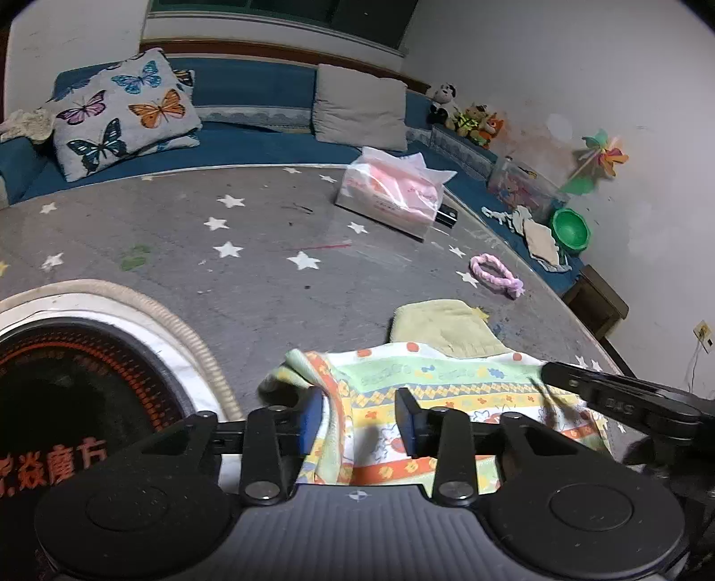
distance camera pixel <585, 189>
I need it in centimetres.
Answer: 148.7
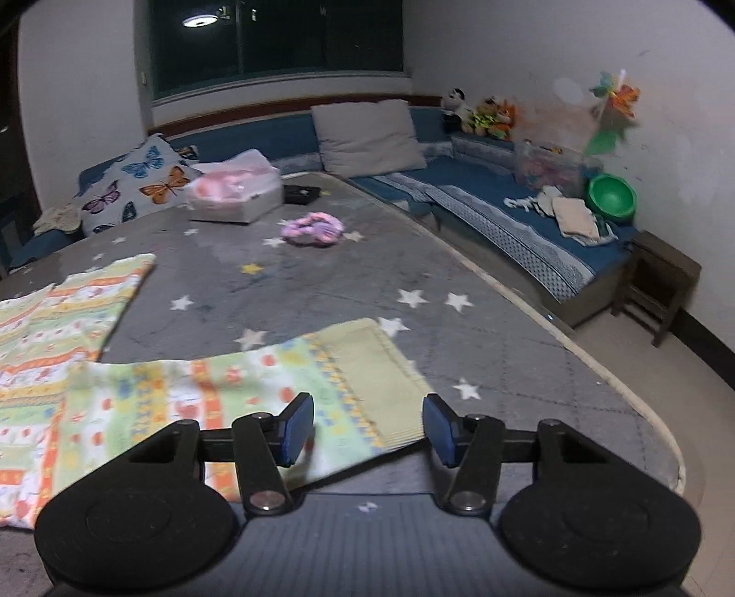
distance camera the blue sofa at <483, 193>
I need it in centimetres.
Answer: 147.9
